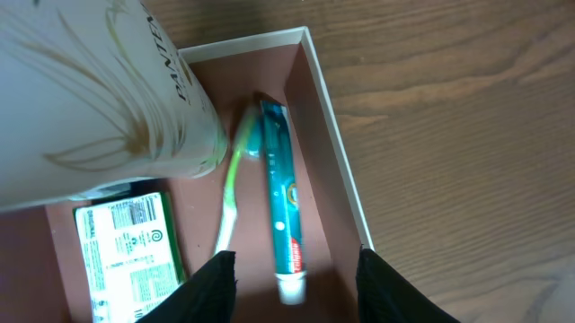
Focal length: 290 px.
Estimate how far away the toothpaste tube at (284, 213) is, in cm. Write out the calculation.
Actual span ≈ 14.8 cm
Edge pixels: (274, 103), (293, 304)
Span in the image = sqrt((293 - 274)^2 + (304 - 103)^2) = 202 px
Depth = focal length * actual span / span in the image = 290 * 14.8 / 202 = 21.2 cm
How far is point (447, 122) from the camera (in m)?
0.256
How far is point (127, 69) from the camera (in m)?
0.065
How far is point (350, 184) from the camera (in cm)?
14.4
